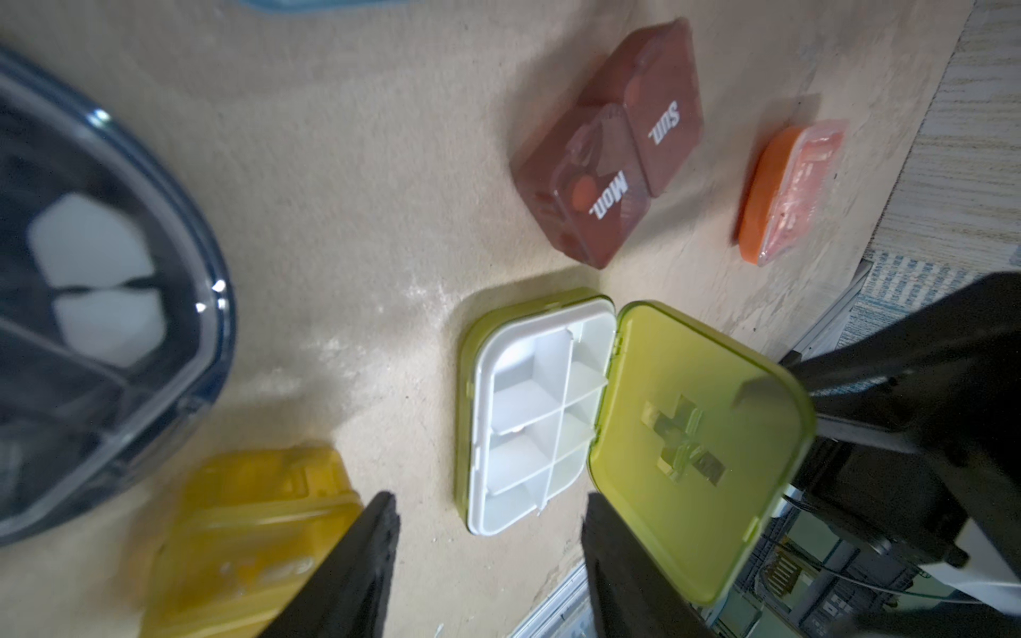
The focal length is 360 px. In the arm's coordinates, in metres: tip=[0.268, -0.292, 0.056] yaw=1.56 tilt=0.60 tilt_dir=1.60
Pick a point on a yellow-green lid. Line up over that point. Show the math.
Yellow-green lid: at (707, 415)
Going straight down, the gripper lands at: (434, 426)
Error right in the picture ≈ 0.085 m
Error up in the picture ≈ -0.003 m
Picture right, in the arm's axes = (cos(yaw), sin(yaw)) = (cos(1.56), sin(1.56)) = (0.011, 1.000)
Picture up, in the arm's axes = (-sin(yaw), cos(yaw)) = (-1.000, 0.011)
Move = error right * picture right + error up * picture up = 0.085 * (0.011, 1.000) + (-0.003) * (-1.000, 0.011) = (0.004, 0.085) m
New position = tip + move = (0.268, -0.292) + (0.004, 0.085) = (0.272, -0.207) m
Distance to move = sqrt(0.004^2 + 0.085^2) = 0.085 m
Lined up to begin with (within 0.02 m)? 0.085 >= 0.02, so no
